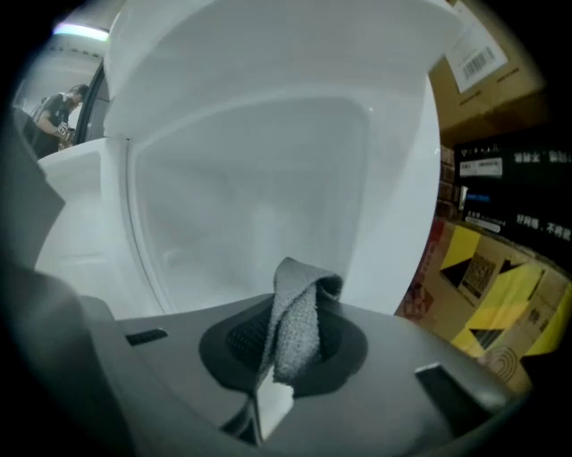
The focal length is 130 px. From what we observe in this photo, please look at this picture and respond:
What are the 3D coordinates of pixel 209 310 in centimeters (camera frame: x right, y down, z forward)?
(-4.4, 4.8, 6.3)

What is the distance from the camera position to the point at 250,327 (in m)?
0.07

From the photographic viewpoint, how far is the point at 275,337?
0.251 ft

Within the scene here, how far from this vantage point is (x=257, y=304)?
7.9 centimetres

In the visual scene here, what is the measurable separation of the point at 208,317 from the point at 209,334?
0.044ft

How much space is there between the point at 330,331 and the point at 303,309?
23 millimetres

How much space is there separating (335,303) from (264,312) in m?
0.05

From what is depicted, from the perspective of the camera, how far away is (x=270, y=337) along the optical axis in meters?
0.08

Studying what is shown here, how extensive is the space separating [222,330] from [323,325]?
0.201 feet

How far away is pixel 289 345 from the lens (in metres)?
0.07

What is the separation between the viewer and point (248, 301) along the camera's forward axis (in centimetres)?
8.2

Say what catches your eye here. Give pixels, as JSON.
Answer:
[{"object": "cabinet", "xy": [267, 196]}]

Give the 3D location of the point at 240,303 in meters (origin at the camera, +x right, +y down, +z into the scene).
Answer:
(-0.030, 0.051, 0.078)

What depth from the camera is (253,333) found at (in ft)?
0.23

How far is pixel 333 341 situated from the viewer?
0.208ft
